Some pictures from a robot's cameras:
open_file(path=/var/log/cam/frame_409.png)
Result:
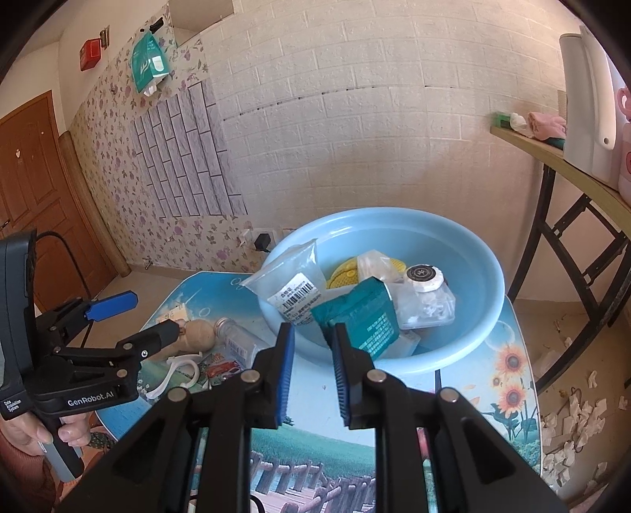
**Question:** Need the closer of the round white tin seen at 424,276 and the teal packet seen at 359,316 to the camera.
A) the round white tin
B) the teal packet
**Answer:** B)

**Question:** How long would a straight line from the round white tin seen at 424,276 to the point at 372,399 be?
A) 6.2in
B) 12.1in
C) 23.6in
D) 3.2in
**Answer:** A)

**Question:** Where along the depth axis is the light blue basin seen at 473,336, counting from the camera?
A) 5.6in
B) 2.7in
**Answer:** A)

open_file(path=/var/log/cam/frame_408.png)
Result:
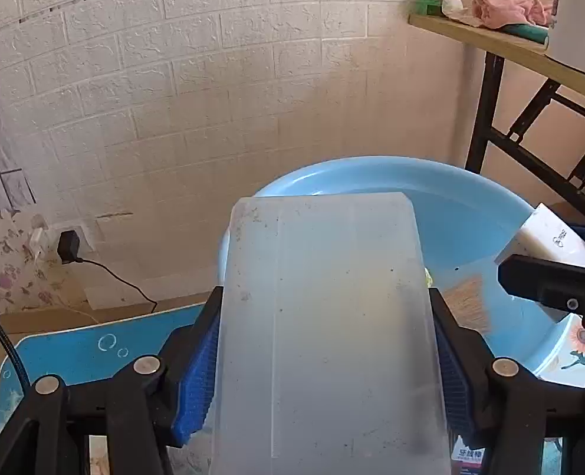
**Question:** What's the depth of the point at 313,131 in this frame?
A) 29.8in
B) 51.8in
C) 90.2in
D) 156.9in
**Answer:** A)

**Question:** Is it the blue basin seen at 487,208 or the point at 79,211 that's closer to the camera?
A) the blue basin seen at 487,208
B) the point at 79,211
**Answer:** A)

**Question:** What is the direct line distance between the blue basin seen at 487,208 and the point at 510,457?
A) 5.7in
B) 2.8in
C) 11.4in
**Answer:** C)

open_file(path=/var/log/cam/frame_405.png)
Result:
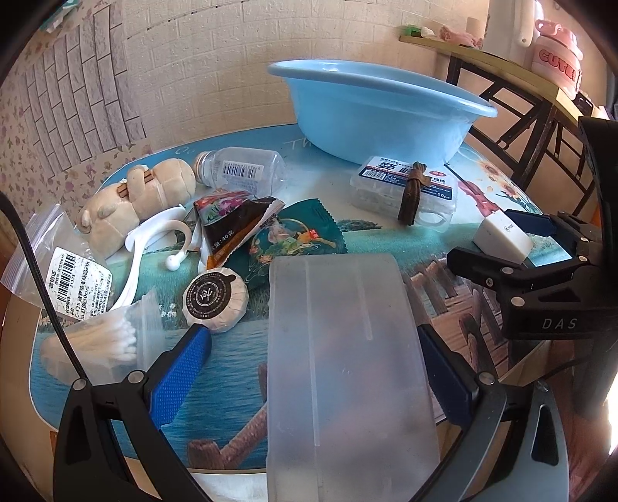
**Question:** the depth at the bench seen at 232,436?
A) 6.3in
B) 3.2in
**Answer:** B)

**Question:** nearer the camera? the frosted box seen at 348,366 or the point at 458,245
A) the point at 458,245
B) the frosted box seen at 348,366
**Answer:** B)

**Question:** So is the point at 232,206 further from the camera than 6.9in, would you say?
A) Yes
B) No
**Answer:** B)

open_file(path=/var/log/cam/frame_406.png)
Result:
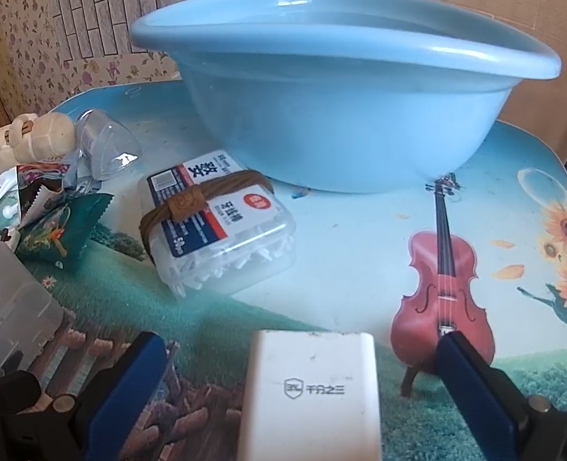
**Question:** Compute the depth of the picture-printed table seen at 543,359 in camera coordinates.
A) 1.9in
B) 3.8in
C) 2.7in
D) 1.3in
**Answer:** B)

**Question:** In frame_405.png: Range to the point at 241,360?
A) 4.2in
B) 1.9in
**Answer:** A)

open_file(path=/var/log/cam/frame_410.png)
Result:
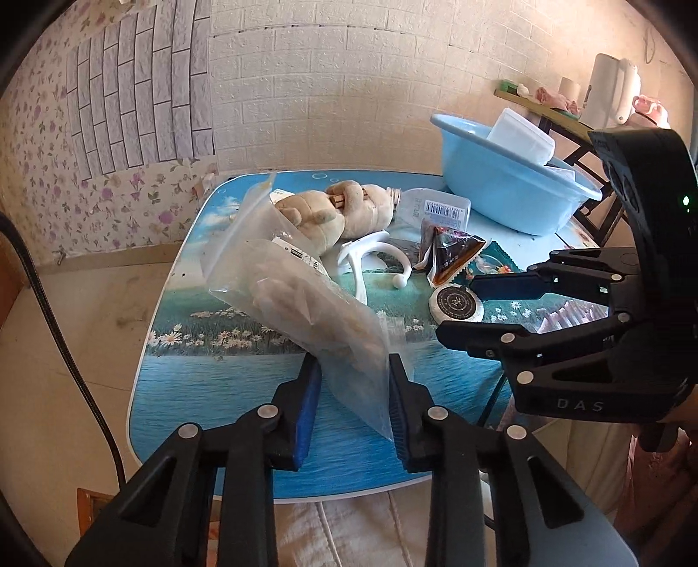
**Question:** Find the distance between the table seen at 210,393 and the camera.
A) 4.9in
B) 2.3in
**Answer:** A)

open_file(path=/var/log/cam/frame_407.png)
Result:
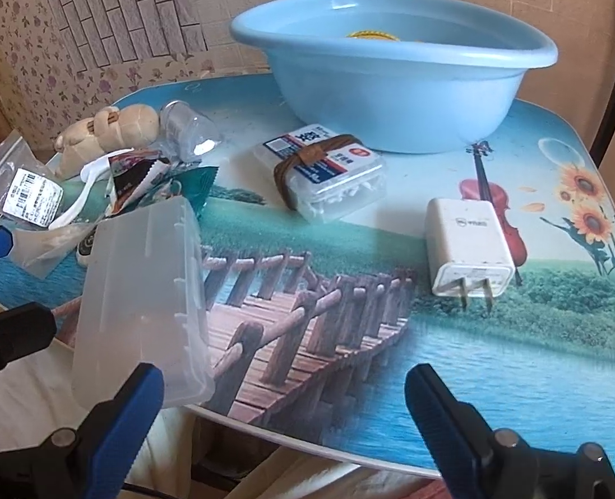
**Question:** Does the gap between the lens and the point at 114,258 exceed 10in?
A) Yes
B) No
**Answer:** B)

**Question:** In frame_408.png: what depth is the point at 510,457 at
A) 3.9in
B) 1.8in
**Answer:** B)

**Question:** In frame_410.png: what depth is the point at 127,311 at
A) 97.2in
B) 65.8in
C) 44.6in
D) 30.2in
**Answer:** D)

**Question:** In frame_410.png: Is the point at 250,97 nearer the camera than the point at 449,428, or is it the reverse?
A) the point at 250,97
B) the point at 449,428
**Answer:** B)

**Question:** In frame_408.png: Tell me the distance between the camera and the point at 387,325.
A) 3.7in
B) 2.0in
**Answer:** A)

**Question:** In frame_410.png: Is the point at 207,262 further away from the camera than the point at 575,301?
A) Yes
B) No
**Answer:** B)

